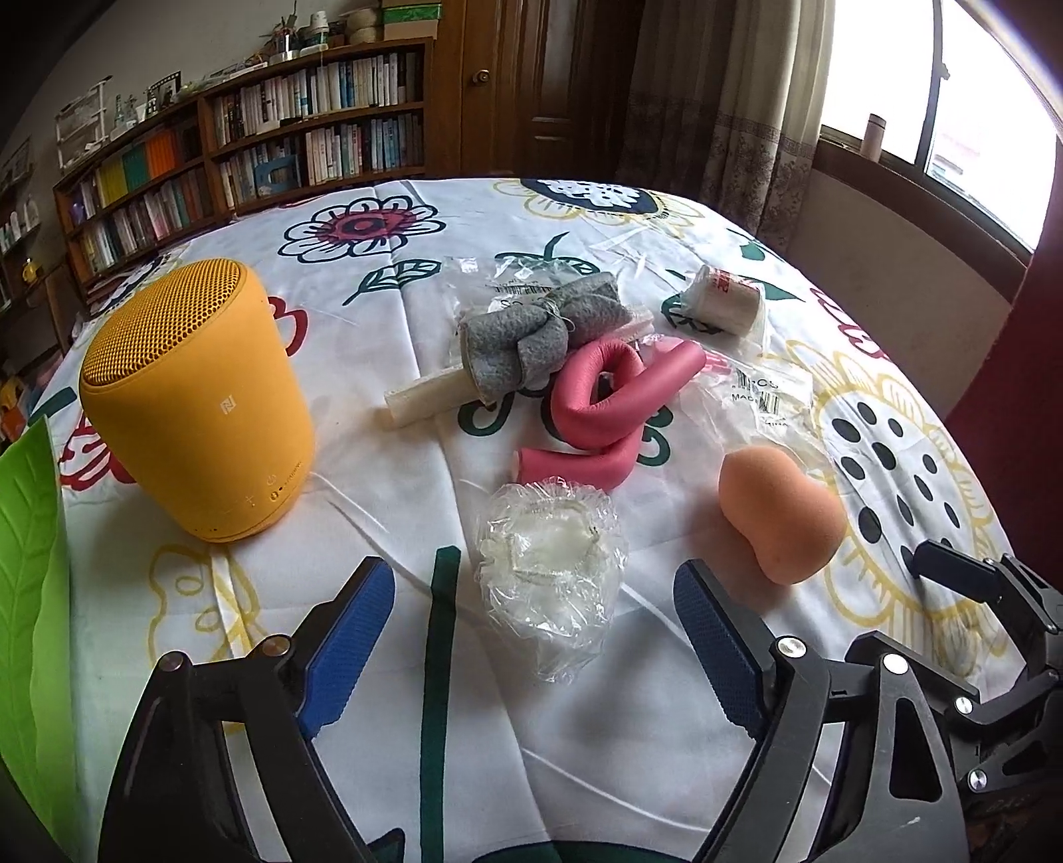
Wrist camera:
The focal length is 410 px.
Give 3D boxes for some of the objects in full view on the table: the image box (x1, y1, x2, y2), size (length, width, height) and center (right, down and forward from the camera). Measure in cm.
clear plastic wrapped object: [476, 479, 628, 682]; [5.1, 3.9, 3.2]; [0.5, 4.2, 10.8] cm
orange makeup sponge: [718, 445, 847, 585]; [5.2, 2.9, 3.3]; [8.5, 3.0, 12.7] cm

